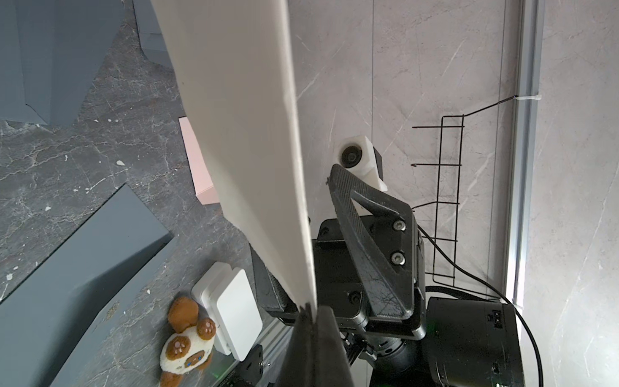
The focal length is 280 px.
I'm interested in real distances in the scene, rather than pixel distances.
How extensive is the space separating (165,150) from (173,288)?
7.29 inches

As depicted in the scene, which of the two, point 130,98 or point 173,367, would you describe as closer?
point 130,98

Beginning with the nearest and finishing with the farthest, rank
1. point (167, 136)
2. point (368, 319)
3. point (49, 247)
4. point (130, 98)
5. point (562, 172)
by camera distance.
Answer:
point (368, 319) < point (49, 247) < point (130, 98) < point (167, 136) < point (562, 172)

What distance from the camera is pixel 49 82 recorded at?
266 millimetres

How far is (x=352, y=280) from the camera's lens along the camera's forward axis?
0.580 feet

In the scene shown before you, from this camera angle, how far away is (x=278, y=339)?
0.695m

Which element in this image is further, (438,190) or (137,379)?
(438,190)

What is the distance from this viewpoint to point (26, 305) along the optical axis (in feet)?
0.911

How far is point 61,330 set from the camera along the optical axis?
0.999ft

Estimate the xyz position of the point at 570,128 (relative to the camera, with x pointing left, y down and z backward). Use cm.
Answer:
(-47.0, -11.0, -49.2)

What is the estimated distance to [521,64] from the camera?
48.4 centimetres

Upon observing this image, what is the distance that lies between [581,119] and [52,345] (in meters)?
0.805

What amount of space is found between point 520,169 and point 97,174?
2.167 ft

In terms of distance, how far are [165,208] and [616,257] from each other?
29.52 inches

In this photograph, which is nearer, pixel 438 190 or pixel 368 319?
pixel 368 319

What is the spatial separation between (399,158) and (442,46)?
237mm

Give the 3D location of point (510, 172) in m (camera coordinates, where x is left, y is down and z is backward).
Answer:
(-0.388, -0.040, -0.537)

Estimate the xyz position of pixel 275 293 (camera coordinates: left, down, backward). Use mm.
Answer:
(21, 57, -183)

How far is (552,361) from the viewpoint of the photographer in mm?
578

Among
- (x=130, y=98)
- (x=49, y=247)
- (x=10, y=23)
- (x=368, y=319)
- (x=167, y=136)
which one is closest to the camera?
(x=368, y=319)

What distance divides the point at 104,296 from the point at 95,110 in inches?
7.73

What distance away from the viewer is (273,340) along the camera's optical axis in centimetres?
67.6

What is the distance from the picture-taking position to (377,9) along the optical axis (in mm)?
604
